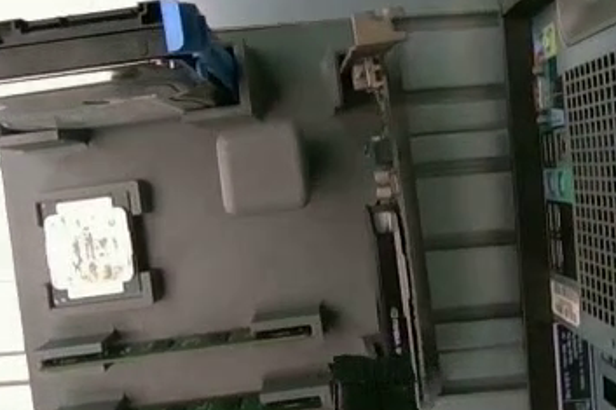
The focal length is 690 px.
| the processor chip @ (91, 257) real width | 4 cm |
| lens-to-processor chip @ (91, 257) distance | 35 cm |
